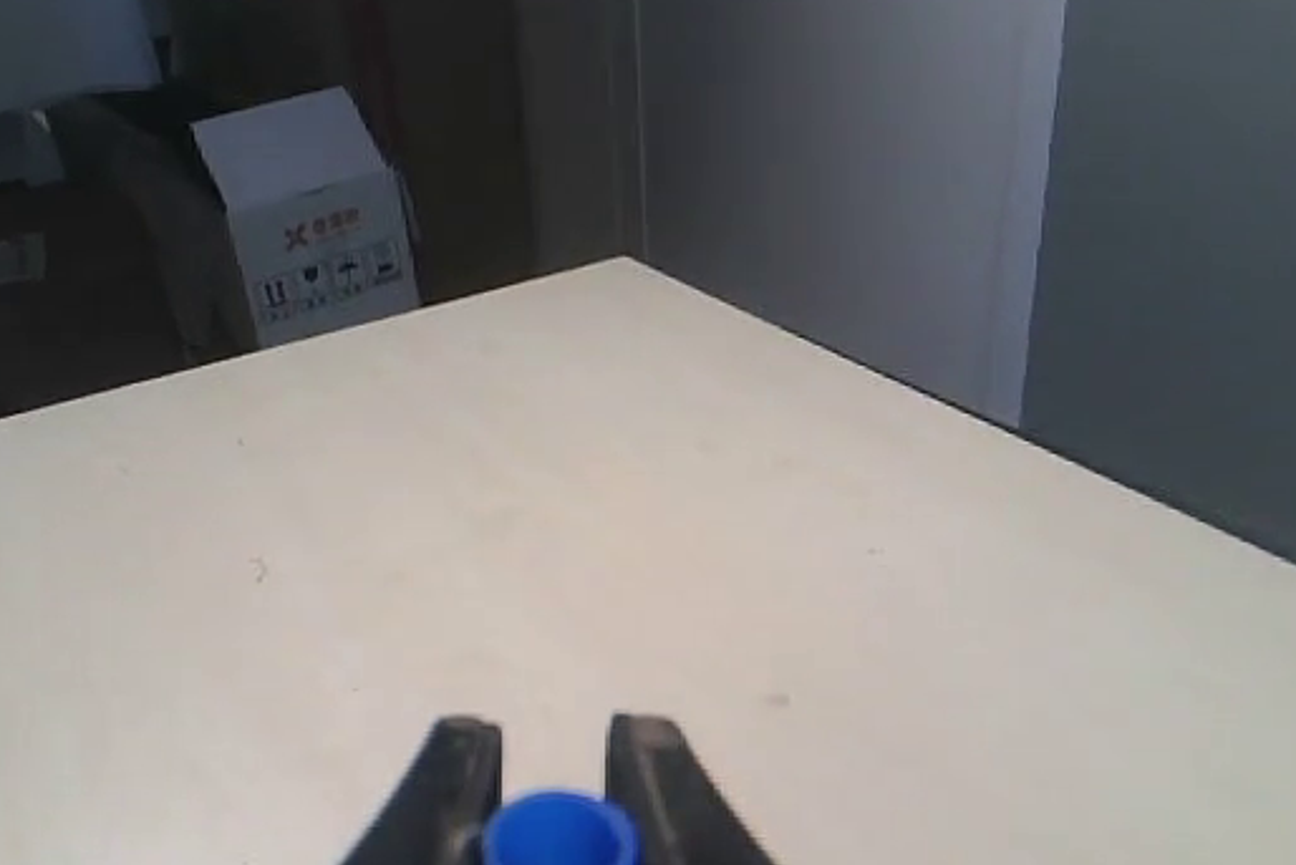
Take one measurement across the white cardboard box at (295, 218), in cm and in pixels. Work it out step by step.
Physical span ≈ 21.2 cm
Endpoints: (230, 239), (399, 187)
Span in pixels = √((399 - 230)² + (239 - 187)²) = 177 px
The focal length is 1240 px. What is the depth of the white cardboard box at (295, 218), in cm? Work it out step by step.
Depth = focal length · physical span / span in pixels = 1240 · 21.2 / 177 = 148.5 cm
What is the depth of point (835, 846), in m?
0.340
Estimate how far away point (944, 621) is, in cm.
42.4
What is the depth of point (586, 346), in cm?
65.7
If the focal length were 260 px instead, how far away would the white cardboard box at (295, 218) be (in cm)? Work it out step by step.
Depth = focal length · physical span / span in pixels = 260 · 21.2 / 177 = 31.1 cm
